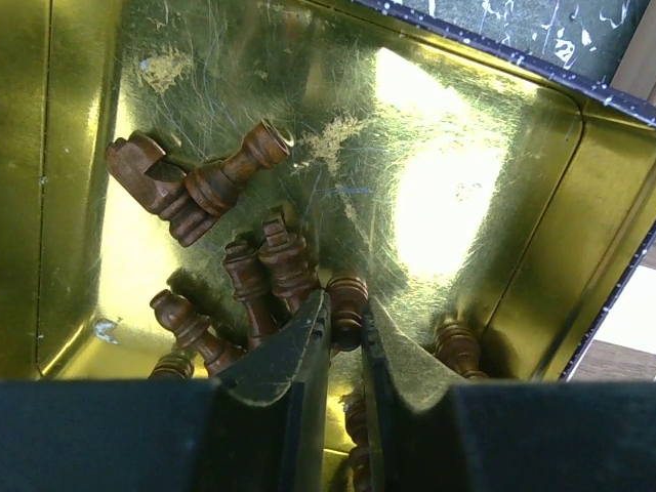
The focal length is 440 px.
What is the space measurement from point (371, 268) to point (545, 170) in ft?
0.225

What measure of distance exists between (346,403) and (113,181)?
0.406ft

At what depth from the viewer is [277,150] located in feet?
0.444

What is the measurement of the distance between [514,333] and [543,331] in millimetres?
18

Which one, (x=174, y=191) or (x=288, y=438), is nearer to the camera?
(x=288, y=438)

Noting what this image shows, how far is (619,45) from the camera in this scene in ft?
0.445

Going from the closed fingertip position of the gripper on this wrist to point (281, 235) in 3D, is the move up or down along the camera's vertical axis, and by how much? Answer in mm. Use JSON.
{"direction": "up", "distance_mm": 23}

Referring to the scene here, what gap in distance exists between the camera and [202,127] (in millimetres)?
144

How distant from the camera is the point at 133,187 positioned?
0.455ft

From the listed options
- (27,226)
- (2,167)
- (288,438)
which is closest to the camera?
(288,438)

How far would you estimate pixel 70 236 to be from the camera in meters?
0.160

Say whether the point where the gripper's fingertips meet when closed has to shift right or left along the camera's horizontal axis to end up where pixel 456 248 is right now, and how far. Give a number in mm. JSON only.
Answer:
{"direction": "right", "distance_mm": 41}

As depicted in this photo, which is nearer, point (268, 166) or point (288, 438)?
point (288, 438)

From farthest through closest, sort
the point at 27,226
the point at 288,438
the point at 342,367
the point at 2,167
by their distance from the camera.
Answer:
the point at 342,367, the point at 27,226, the point at 2,167, the point at 288,438

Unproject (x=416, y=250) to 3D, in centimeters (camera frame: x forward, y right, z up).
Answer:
(15.9, 3.2, -0.2)

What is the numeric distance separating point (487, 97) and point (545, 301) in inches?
2.65

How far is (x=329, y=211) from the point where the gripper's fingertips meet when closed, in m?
0.032

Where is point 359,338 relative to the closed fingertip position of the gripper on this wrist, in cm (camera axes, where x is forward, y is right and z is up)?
(-1.5, 0.4, -0.9)

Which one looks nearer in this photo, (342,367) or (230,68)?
(230,68)

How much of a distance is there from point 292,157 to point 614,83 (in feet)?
0.350

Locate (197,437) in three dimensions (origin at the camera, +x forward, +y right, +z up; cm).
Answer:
(3.5, -1.0, -1.5)

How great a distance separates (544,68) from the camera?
8.9cm

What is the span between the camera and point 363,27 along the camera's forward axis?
0.131 meters

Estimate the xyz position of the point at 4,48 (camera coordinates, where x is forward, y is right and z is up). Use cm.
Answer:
(11.8, -8.3, 5.1)

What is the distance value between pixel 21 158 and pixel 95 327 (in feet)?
0.227

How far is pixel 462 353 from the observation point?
16.1 centimetres

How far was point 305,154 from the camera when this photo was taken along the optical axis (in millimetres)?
147
